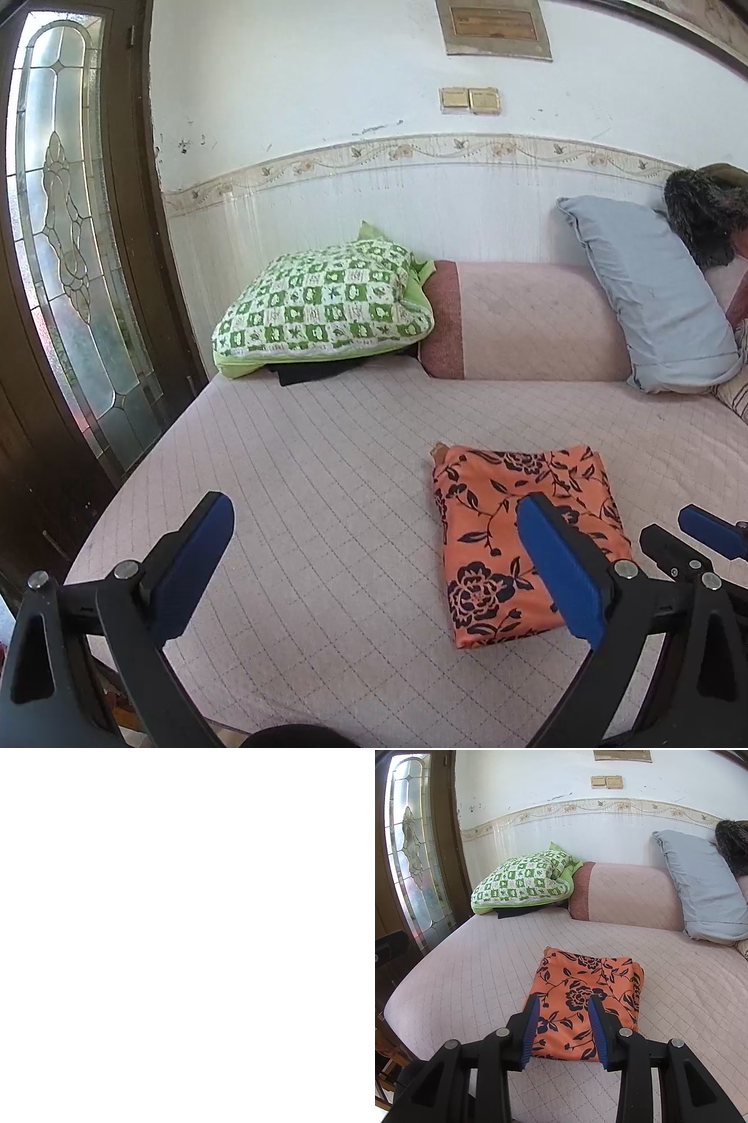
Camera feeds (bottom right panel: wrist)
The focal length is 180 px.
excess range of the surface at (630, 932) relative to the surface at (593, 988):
29.6 cm.
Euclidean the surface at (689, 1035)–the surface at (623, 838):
96.4 cm.
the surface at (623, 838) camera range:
84.4 cm.
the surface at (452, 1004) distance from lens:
38.6 cm.
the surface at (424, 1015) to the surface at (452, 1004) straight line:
10.4 cm.
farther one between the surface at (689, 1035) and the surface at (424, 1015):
The surface at (424, 1015).
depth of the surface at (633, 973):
38.1 cm.
